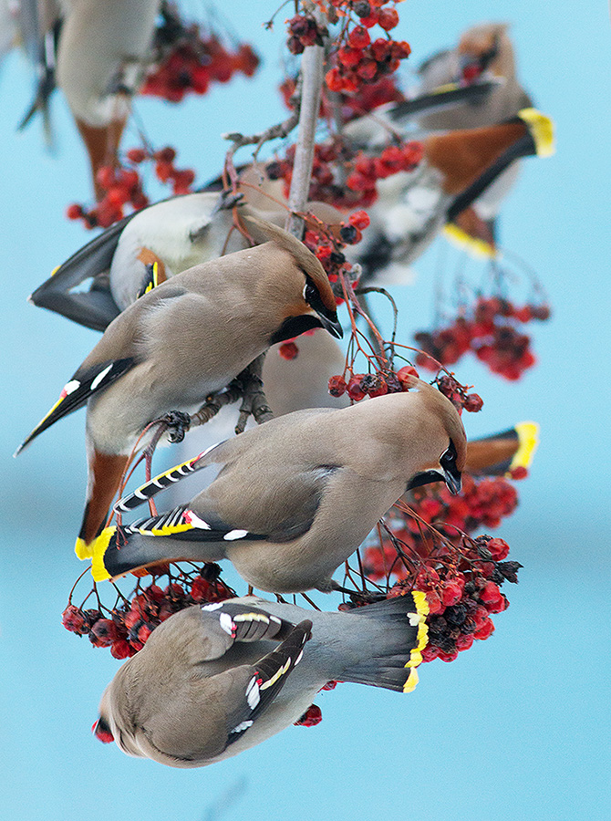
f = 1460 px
Of the point at [208, 206] and the point at [183, 703], which has the smaller depth? Answer in a sentence.
=> For the point at [208, 206] versus the point at [183, 703], closer to the camera is the point at [183, 703].
How far from the camera would you say the rowan berry cluster at [146, 608] is? Measure in m. Answer in a sentence.
=> The z-distance from the camera to the rowan berry cluster at [146, 608] is 0.657 metres.
What distance is the point at [315, 443] from the camera at? Measure in m. Answer in a sentence.
=> The picture puts the point at [315, 443] at a depth of 0.651 metres.
Looking at this photo, what's the depth of the point at [451, 512]? Measure in m. Answer in a sentence.
=> The distance between the lens and the point at [451, 512] is 0.905 metres.
i need the depth for the waxwing bird at [295, 490]
Measure in m. Answer in a sentence.
=> Seen from the camera, the waxwing bird at [295, 490] lies at a depth of 0.642 metres.
Using depth, how far is the rowan berry cluster at [146, 608] from the waxwing bird at [295, 490]? Measure in m. Answer in a sentence.
=> The segment joining the rowan berry cluster at [146, 608] and the waxwing bird at [295, 490] has a length of 0.087 metres.
